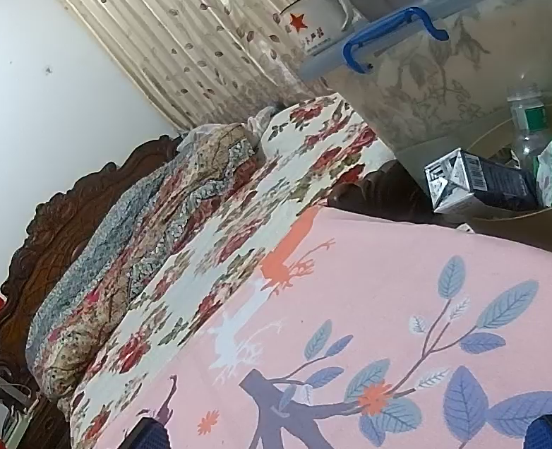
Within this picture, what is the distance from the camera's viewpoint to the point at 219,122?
7.578 ft

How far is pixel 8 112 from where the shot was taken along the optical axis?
2.222 meters

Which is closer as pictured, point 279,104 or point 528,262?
point 528,262

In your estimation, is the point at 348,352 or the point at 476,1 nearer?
the point at 348,352

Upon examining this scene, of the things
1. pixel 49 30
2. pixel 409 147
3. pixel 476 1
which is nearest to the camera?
pixel 476 1

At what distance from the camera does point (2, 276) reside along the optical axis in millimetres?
2134

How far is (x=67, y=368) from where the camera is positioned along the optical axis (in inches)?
53.91

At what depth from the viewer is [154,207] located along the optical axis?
2088 mm

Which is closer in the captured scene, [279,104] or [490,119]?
[490,119]

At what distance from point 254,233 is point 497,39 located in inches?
29.72

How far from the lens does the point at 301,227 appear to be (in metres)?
0.649

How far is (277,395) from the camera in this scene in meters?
0.355

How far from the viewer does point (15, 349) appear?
2.067 m

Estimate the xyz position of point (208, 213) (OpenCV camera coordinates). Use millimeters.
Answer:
(-258, -46, 1660)

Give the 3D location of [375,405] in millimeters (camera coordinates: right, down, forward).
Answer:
(65, 120, 266)

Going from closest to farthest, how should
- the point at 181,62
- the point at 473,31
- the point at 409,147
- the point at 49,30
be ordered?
1. the point at 473,31
2. the point at 409,147
3. the point at 181,62
4. the point at 49,30

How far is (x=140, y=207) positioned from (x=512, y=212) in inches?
79.10

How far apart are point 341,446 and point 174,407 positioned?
0.294 meters

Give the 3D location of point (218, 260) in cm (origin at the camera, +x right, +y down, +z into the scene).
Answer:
(-15.0, 9.1, 112.8)

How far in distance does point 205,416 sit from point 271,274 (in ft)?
0.778

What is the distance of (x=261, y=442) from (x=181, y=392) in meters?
0.227

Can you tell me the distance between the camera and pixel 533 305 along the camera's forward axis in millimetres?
232

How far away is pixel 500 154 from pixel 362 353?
0.322 metres
